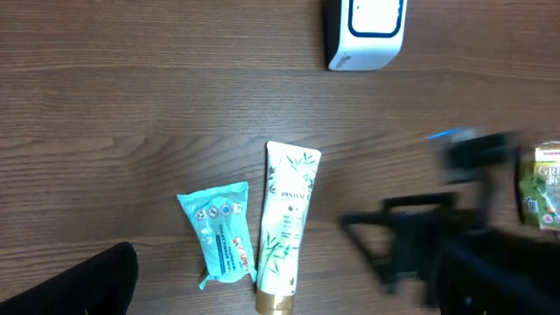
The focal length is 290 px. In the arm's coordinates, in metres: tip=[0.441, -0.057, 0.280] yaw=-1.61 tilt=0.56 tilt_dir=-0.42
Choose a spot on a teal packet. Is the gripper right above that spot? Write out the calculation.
Teal packet: at (214, 206)
Spot straight below the gripper: (232, 197)
Gap right in the picture ~ -0.021 m
Gap up in the picture ~ -0.011 m
Picture right, in the arm's axes = (cos(yaw), sin(yaw)) = (cos(-1.61), sin(-1.61)) = (-0.039, -0.999)
Picture up, in the arm's axes = (-sin(yaw), cos(yaw)) = (0.999, -0.039)
Move = gap right * picture right + gap up * picture up = -0.021 * (-0.039, -0.999) + (-0.011) * (0.999, -0.039) = (-0.010, 0.021) m
New position = tip + move = (0.441, -0.057) + (-0.010, 0.021) = (0.431, -0.036) m
Distance to move = sqrt((-0.010)**2 + 0.021**2) = 0.023 m
Lined up (within 0.02 m)? 0.023 >= 0.02, so no
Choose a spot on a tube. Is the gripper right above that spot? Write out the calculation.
Tube: at (292, 165)
Spot straight below the gripper: (232, 197)
Gap right in the picture ~ 0.077 m
Gap up in the picture ~ 0.041 m
Picture right, in the arm's axes = (cos(yaw), sin(yaw)) = (cos(-1.61), sin(-1.61)) = (-0.039, -0.999)
Picture up, in the arm's axes = (-sin(yaw), cos(yaw)) = (0.999, -0.039)
Move = gap right * picture right + gap up * picture up = 0.077 * (-0.039, -0.999) + 0.041 * (0.999, -0.039) = (0.038, -0.079) m
New position = tip + move = (0.441, -0.057) + (0.038, -0.079) = (0.479, -0.136) m
Distance to move = sqrt(0.038**2 + (-0.079)**2) = 0.088 m
Lined up (within 0.02 m)? 0.088 >= 0.02, so no
